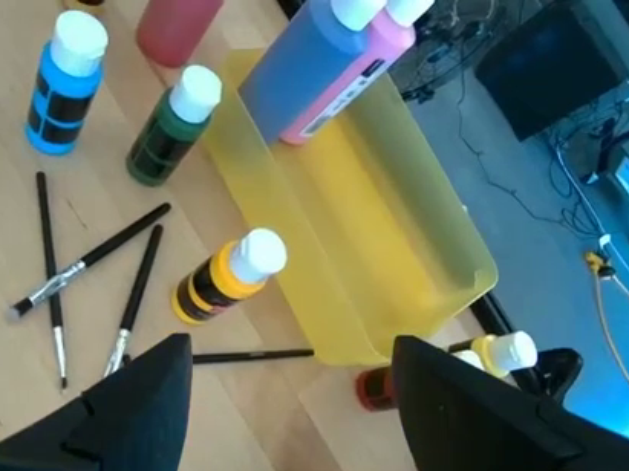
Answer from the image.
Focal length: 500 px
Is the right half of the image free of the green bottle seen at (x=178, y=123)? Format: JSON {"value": "yes"}
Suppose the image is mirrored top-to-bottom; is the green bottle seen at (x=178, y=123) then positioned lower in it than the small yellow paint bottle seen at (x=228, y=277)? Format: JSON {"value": "yes"}
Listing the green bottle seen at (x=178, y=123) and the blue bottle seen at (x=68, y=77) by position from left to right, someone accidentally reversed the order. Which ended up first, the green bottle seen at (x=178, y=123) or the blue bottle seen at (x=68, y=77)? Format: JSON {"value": "the green bottle"}
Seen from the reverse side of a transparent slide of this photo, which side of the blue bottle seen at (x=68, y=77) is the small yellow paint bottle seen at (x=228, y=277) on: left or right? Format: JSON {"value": "left"}
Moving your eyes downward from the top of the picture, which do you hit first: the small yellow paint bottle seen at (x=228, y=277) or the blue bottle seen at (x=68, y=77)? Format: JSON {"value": "the blue bottle"}
